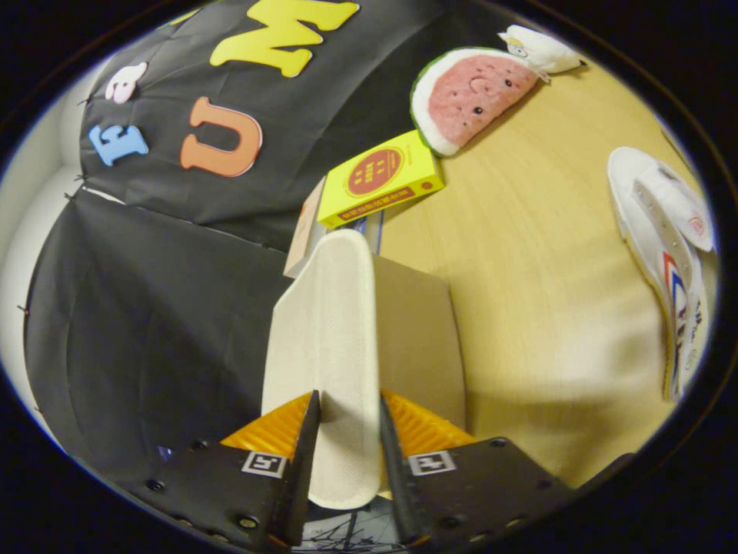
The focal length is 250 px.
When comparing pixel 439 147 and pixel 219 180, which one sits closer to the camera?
pixel 439 147

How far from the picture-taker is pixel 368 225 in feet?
1.578

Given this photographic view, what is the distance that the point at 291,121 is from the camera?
539 millimetres

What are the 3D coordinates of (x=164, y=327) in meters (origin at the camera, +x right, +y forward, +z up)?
(-0.782, 0.690, -0.221)

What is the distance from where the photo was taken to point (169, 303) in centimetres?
72.4

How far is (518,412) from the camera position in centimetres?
15.6

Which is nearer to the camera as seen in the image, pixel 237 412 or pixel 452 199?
pixel 452 199

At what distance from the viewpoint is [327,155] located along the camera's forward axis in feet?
2.149

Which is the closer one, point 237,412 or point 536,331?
point 536,331

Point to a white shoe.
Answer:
(327, 331)

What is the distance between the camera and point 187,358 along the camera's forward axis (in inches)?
27.90

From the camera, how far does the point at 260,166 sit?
677 millimetres

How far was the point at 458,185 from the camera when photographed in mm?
353

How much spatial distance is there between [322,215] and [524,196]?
1.250ft

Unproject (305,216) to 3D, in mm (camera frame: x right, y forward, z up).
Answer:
(-174, 653, 193)

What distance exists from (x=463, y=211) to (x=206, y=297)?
0.933 meters

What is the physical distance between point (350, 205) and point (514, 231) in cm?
30.1

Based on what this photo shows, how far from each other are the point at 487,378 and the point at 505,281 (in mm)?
118
